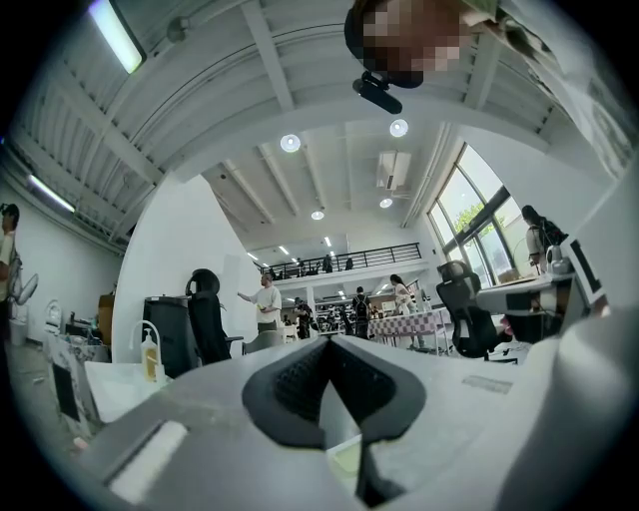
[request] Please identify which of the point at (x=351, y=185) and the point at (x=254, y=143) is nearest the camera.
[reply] The point at (x=254, y=143)
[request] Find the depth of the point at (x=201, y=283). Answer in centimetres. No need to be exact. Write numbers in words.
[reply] Seventy-two centimetres
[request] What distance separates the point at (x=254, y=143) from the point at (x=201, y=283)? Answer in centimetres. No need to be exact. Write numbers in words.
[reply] One hundred twenty-seven centimetres
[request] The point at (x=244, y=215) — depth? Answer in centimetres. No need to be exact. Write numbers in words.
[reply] Six hundred seventy-five centimetres
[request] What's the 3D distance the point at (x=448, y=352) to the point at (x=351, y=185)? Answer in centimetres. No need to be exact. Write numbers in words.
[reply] Six hundred fifteen centimetres
